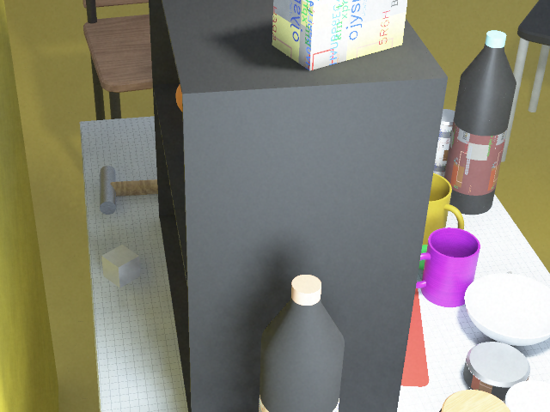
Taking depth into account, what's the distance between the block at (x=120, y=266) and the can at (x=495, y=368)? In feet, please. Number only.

1.8

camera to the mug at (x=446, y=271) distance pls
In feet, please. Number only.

4.5

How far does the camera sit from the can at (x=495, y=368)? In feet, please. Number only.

4.1

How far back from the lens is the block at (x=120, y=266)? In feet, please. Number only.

4.6

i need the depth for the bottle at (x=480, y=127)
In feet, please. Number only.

4.9

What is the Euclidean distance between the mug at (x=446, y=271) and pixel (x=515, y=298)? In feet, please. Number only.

0.4

